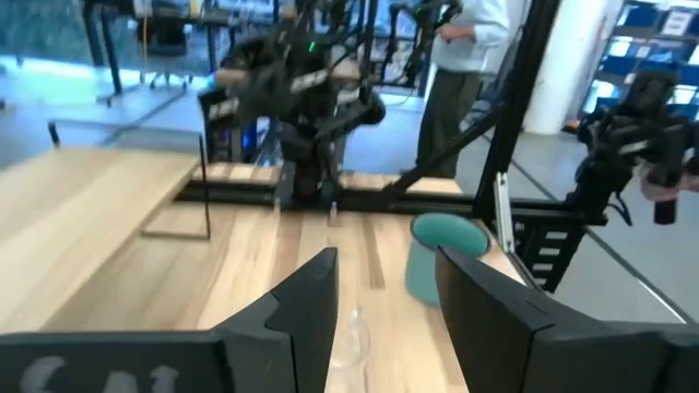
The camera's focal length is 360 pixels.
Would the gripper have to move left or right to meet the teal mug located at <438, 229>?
Right
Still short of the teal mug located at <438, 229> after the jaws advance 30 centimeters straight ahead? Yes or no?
Yes
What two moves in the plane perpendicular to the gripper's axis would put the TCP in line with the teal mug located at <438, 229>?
Right 11.6 centimeters, down 16.7 centimeters
